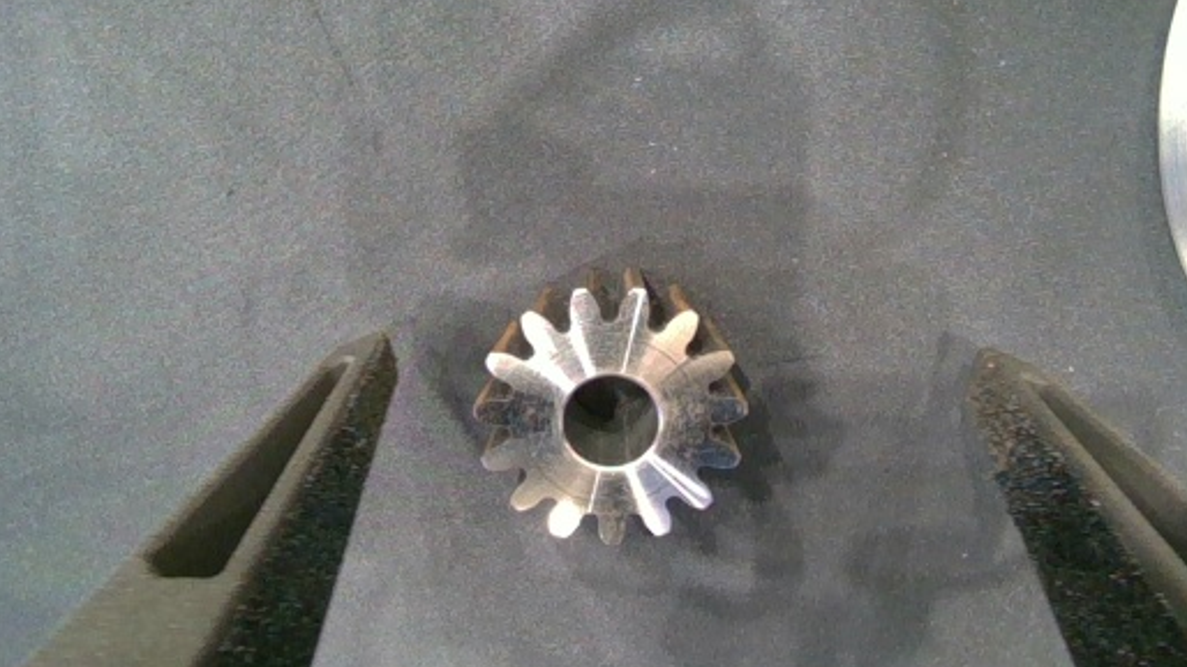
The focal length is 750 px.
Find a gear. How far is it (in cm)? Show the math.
Position in the image: (610, 402)
Endpoints: (521, 470), (717, 335)
Apparent span = sqrt((717 - 521)^2 + (470 - 335)^2) = 238 px
Physical span: about 3.8 cm
Distance = focal length * physical span / apparent span = 750 * 3.8 / 238 = 12.0 cm
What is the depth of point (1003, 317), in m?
0.139
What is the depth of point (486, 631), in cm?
15.8
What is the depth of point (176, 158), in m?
0.129
